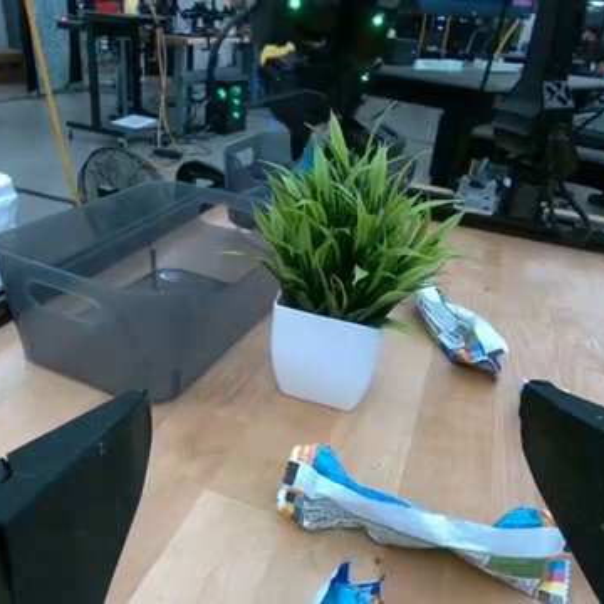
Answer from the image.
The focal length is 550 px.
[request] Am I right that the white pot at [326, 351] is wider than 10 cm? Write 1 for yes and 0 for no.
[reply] 0
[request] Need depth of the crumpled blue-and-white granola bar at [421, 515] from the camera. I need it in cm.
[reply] 23.7 cm
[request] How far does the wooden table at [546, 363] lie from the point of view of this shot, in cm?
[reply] 41.9 cm
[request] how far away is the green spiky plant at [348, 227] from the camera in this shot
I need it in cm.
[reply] 29.7 cm
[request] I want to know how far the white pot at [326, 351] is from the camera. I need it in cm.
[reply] 32.1 cm
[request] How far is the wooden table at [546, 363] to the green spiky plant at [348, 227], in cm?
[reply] 22.5 cm
